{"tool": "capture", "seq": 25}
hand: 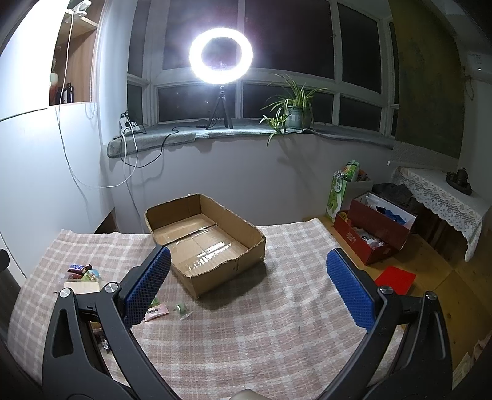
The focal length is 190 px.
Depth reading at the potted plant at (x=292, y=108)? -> roughly 68.1 centimetres
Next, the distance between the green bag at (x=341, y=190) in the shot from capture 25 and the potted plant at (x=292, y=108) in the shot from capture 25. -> roughly 43.7 centimetres
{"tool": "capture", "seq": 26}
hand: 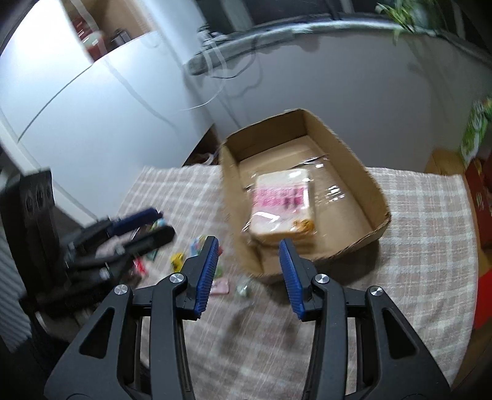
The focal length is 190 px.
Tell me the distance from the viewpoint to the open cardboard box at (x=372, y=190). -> roughly 18.0 centimetres
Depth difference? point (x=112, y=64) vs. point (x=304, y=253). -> roughly 14.5 centimetres
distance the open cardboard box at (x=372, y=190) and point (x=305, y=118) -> roughly 19.0 centimetres
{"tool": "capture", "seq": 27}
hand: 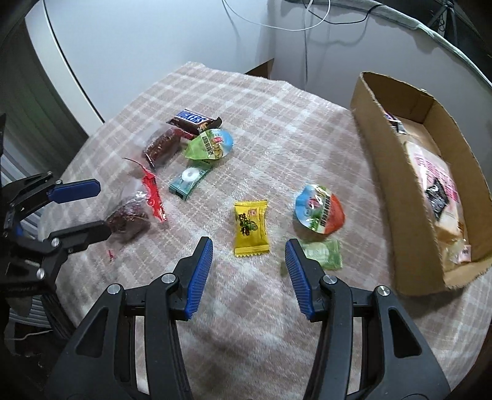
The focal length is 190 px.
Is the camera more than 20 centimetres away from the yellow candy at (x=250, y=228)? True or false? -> false
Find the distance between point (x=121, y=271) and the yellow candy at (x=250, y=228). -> roughly 12.9 centimetres
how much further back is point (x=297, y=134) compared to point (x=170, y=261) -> roughly 5.6 centimetres
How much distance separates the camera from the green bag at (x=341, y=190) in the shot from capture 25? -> roughly 80.8 centimetres
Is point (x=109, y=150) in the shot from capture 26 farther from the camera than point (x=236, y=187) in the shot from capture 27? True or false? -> true
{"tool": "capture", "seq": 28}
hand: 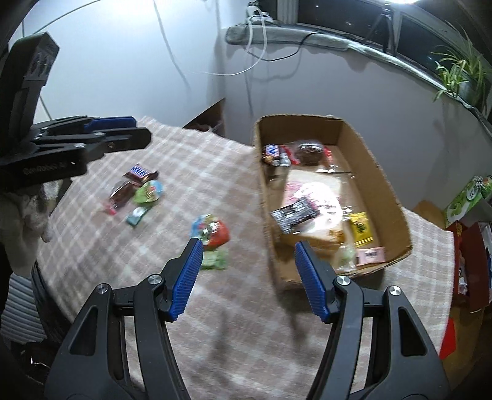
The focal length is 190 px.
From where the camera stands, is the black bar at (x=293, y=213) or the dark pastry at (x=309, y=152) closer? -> the black bar
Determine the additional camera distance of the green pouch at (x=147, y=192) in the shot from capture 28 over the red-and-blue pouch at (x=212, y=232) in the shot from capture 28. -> roughly 3.8 centimetres
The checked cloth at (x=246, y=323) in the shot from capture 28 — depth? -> roughly 16.9 centimetres
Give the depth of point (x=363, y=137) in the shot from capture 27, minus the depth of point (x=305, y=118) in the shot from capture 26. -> -12.3 centimetres
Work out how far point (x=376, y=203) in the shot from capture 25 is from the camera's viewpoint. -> roughly 72.8 centimetres
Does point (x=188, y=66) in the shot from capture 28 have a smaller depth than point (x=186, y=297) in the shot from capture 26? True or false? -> false
